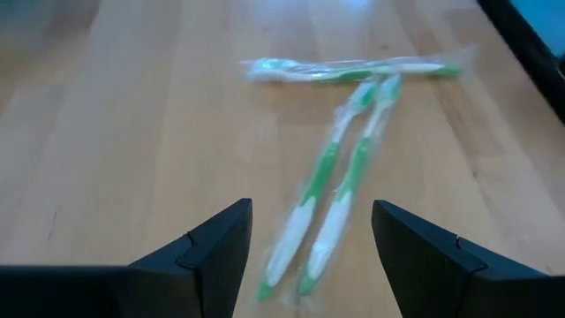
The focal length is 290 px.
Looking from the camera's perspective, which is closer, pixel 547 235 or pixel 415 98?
pixel 547 235

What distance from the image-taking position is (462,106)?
241 millimetres

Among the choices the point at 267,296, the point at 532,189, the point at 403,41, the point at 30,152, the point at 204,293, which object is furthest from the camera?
the point at 403,41

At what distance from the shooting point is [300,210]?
0.191 meters

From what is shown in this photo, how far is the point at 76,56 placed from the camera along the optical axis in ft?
0.916

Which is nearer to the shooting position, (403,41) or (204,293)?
(204,293)

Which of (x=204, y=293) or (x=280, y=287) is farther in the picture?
(x=280, y=287)

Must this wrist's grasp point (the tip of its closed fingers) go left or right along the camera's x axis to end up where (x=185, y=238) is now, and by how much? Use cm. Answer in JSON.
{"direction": "left", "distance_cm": 3.5}

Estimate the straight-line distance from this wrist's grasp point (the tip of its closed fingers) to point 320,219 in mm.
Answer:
88

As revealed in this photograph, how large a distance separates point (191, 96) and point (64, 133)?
0.350 ft

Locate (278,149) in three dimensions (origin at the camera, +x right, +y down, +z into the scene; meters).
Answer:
(-0.005, -0.009, 0.222)

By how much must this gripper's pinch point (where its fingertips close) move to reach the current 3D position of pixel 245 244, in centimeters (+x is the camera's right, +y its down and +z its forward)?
(-2.3, 0.8, -1.5)

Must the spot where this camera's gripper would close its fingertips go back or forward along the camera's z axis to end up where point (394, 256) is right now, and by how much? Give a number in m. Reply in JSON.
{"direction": "back", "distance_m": 0.021}

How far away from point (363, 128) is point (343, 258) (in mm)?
104

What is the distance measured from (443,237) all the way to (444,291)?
0.014 m

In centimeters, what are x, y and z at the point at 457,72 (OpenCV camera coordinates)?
(15.8, -8.1, 25.9)

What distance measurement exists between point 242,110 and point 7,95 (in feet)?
0.705

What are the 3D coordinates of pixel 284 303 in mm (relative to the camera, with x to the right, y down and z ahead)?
(0, 84, 169)

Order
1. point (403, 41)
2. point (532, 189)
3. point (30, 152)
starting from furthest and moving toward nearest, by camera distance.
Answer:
point (403, 41)
point (30, 152)
point (532, 189)

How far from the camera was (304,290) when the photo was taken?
0.564 feet

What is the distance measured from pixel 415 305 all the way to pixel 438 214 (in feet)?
0.448

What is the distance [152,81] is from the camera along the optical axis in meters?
0.261

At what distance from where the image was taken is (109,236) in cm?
19.0

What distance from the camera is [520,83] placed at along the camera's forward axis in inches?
9.96

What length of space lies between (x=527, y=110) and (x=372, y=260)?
0.191 metres

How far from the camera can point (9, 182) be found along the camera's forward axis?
0.212m

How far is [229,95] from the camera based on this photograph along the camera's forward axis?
25.1cm
